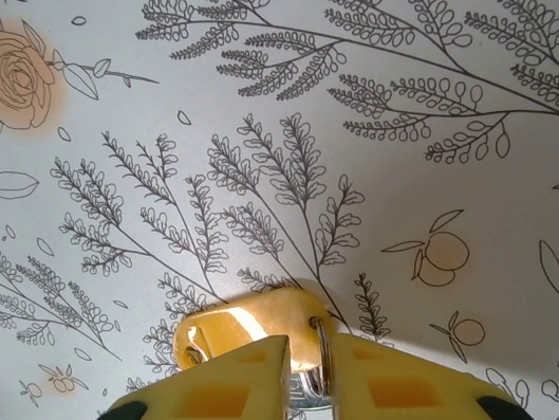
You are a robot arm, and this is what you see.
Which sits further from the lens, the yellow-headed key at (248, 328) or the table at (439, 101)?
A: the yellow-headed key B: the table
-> A
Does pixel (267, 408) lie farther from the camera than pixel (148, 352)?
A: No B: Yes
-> A
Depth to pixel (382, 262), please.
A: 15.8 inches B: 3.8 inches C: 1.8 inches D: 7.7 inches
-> B
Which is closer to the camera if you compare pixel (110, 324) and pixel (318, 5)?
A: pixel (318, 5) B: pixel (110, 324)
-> A
